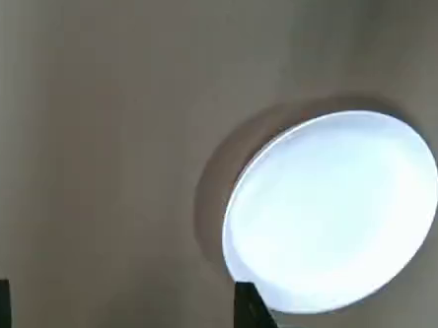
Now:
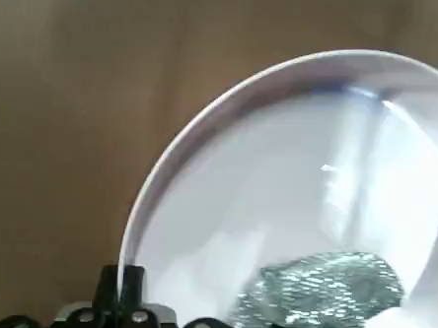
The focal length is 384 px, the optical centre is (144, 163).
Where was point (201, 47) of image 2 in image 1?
[277, 103]
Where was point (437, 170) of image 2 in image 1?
[407, 152]
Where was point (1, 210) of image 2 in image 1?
[182, 187]
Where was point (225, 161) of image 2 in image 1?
[290, 156]
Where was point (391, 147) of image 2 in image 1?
[379, 142]
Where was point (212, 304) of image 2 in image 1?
[284, 228]
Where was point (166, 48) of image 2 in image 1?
[260, 105]
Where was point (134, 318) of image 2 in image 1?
on the gripper
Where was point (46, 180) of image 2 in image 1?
[203, 171]
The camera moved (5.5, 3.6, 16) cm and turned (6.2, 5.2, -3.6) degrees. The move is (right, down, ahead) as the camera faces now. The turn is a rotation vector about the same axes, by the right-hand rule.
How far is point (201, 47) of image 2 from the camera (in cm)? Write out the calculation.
Match in image 1: (277, 103)
Lens distortion: small
Corrected for the turn = (277, 103) rotated by (-6.2, -5.2, 3.6) degrees = (240, 153)
Disparity in y = 153 - 47 = 106 px
Pixels from centre = 153 - 163 = -10 px
Depth = (focal length * move down - pixels from centre * move ahead) / disparity = (384 * 3.6 - (-10) * 16) / 106 = (1382.4 - (-160)) / 106 = 1542.4 / 106 = 14.6 cm
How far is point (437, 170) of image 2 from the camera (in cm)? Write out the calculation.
Match in image 1: (407, 152)
Lens distortion: small
Corrected for the turn = (407, 152) rotated by (-6.2, -5.2, 3.6) degrees = (359, 208)
Disparity in x = 359 - 437 = -78 px
Pixels from centre = 359 - 144 = 215 px
Depth = (focal length * move right - pixels from centre * move ahead) / disparity = (384 * 5.5 - 215 * 16) / (-78) = (2112 - 3440) / (-78) = -1328 / (-78) = 17.0 cm
